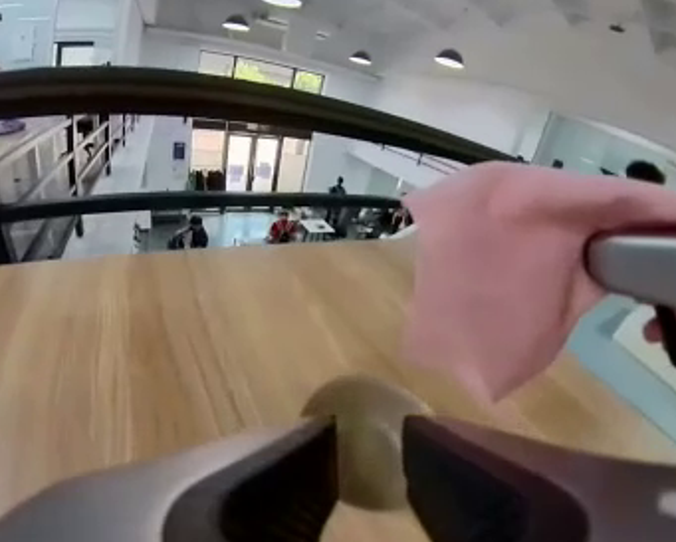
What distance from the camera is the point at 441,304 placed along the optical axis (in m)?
0.146

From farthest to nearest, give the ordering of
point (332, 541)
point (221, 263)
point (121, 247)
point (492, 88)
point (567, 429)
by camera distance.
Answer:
point (492, 88) → point (121, 247) → point (221, 263) → point (567, 429) → point (332, 541)

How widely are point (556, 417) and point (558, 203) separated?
0.339m

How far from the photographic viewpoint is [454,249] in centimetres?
13.5

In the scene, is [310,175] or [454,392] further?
[310,175]

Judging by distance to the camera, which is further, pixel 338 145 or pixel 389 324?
pixel 338 145

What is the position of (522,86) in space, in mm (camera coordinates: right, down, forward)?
(3423, -3527, 4502)

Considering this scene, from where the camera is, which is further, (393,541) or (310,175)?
(310,175)

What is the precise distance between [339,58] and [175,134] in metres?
4.340

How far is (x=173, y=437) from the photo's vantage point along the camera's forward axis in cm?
21.7

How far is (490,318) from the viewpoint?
0.448 feet

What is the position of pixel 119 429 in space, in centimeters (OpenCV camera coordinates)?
(-18.6, 13.3, 20.9)

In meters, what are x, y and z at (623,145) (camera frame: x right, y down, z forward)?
(5.241, -2.353, 3.889)

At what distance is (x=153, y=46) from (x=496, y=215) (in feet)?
25.992

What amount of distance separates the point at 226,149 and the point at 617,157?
8538 mm

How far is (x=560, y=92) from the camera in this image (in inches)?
158.48

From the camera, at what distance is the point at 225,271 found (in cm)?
43.4

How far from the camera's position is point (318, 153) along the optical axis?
726.7cm

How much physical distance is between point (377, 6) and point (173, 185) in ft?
20.304

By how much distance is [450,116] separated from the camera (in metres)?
5.754

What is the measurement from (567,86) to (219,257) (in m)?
6.320

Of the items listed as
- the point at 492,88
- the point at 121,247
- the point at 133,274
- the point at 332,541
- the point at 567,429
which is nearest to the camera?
the point at 332,541

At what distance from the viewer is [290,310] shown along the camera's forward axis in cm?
39.1
